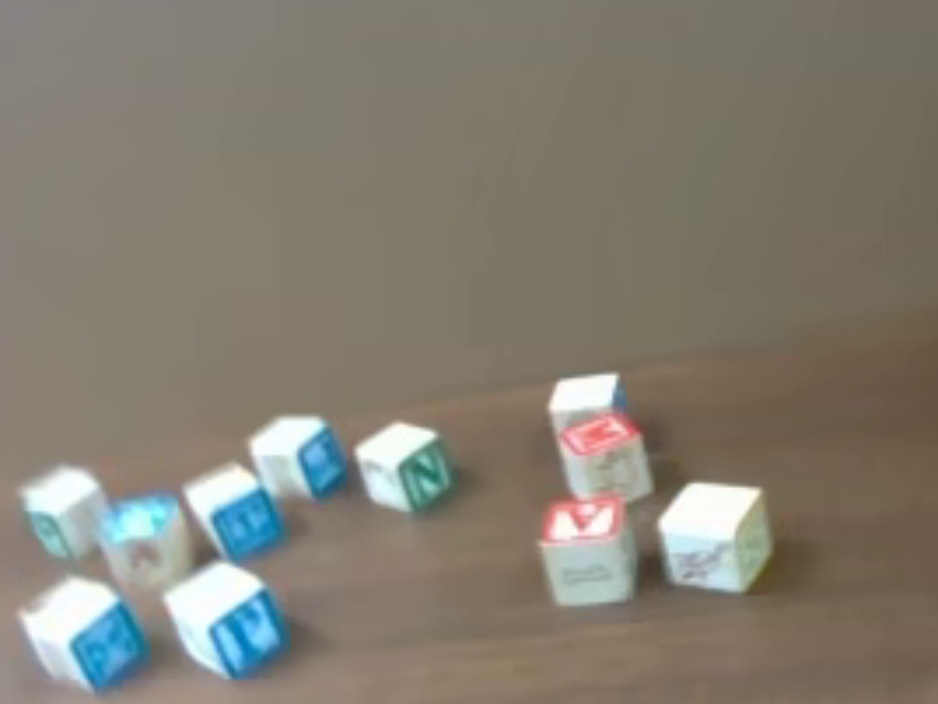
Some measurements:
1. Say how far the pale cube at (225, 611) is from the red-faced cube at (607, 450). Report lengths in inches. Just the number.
7
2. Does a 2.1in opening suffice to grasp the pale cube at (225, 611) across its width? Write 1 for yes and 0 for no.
1
